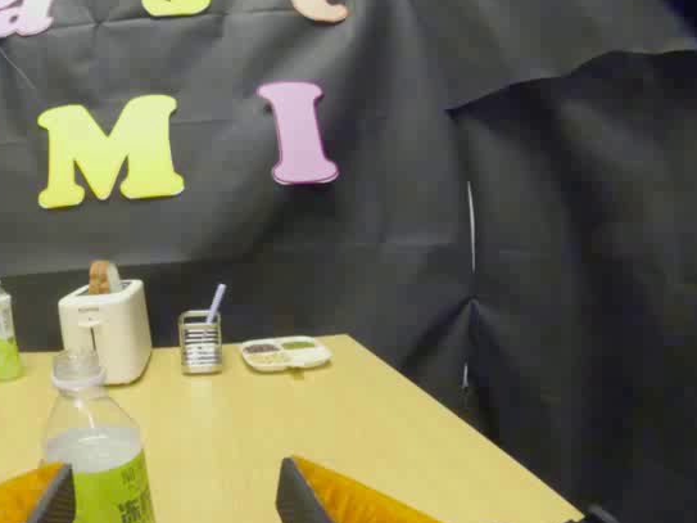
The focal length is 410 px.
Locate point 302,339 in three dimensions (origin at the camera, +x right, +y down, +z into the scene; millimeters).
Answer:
(-90, 180, 824)

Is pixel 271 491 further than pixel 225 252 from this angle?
No

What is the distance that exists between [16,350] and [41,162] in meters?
0.539

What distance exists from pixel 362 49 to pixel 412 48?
0.170m

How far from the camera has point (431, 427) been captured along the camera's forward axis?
49.6cm

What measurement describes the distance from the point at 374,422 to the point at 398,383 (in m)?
0.146

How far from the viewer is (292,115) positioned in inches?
38.71

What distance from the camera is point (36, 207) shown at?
2.476 feet

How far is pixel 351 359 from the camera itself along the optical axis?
77.5 cm

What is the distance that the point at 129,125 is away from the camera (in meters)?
0.849

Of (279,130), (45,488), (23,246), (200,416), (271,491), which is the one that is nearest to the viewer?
(45,488)

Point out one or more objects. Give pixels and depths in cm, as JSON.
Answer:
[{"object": "purple-handled utensil", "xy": [199, 339], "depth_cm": 68.1}]

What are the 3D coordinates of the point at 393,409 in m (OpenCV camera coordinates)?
(0.077, 0.230, 0.553)

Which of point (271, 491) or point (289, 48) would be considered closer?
point (271, 491)

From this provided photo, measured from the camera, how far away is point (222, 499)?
1.027ft

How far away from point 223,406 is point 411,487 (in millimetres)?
310

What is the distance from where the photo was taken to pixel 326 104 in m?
1.016

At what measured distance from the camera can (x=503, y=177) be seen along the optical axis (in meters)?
0.965
